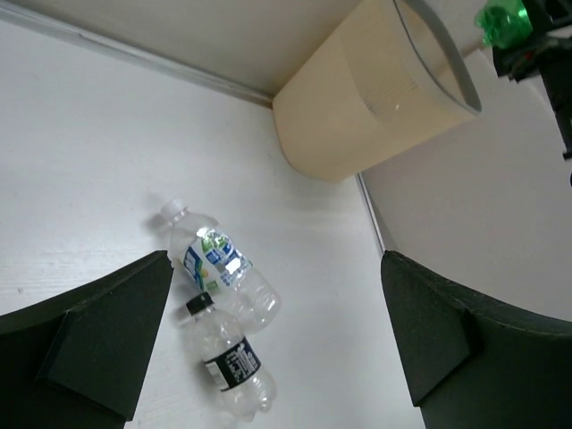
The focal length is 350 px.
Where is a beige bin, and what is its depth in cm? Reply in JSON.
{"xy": [386, 85], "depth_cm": 51.4}
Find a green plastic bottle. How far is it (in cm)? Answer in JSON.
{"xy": [503, 20], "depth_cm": 40.0}
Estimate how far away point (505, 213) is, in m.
0.697
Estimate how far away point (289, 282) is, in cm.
57.1
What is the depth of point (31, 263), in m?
0.349
